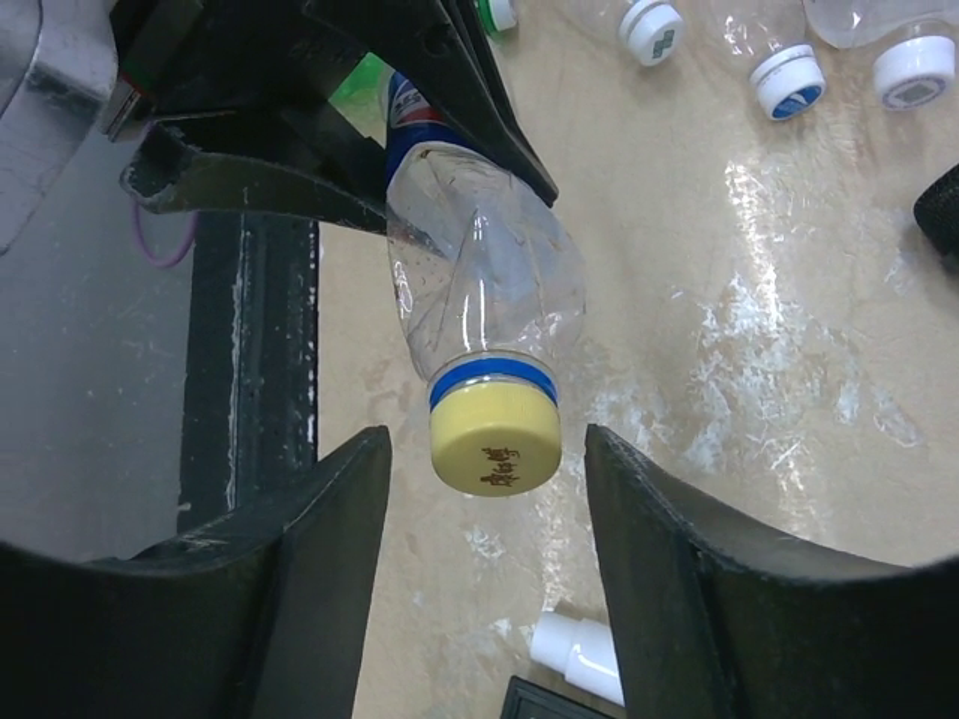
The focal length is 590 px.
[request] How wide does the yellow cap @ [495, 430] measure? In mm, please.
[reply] 28 millimeters.
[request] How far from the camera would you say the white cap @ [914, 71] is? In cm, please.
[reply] 25.6 centimeters.
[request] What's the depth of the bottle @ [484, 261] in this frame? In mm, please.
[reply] 141 millimeters.
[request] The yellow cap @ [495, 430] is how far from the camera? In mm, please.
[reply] 123 millimeters.
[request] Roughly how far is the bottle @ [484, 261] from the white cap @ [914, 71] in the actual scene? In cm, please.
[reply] 24.4 centimeters.
